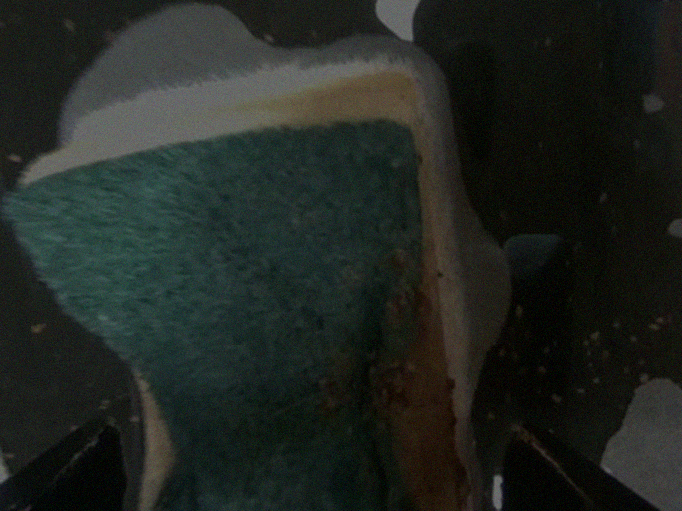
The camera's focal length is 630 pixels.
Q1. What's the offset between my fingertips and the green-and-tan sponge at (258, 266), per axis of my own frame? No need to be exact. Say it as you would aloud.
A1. left one centimetre, up three centimetres and back zero centimetres

